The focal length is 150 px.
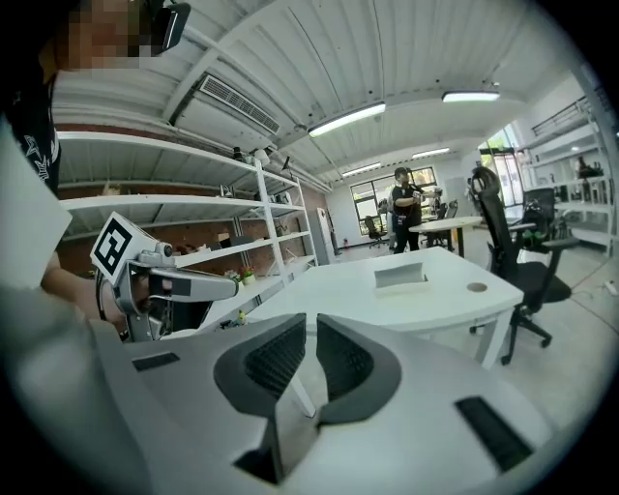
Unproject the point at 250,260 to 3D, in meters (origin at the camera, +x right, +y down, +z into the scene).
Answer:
(-0.905, 0.226, 2.120)

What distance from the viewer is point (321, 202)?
548.8cm

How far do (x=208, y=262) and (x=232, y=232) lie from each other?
1.813ft

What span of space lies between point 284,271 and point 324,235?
1.85 m

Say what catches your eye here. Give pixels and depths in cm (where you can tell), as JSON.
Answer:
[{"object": "black office chair", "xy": [513, 252]}, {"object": "glasses case", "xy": [401, 277]}, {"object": "white table", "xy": [338, 294], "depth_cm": 51.8}, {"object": "standing person", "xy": [403, 208], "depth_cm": 195.0}]

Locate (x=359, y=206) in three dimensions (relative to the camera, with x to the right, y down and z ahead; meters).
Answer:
(1.922, -1.555, 5.530)

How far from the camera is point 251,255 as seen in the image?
2.16m

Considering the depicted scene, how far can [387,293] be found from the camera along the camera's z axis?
0.42 metres

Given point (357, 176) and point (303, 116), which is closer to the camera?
point (303, 116)

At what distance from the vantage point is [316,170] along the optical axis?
4.25 meters

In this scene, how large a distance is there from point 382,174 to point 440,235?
373.8 cm

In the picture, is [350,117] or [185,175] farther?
[350,117]

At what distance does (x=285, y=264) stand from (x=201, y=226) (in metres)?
1.30

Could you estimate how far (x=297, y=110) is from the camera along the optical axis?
1.82m

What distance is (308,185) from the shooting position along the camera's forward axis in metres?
4.54

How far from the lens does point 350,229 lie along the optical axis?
18.791 feet

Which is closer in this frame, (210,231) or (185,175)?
(185,175)

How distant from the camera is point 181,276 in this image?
12.8cm
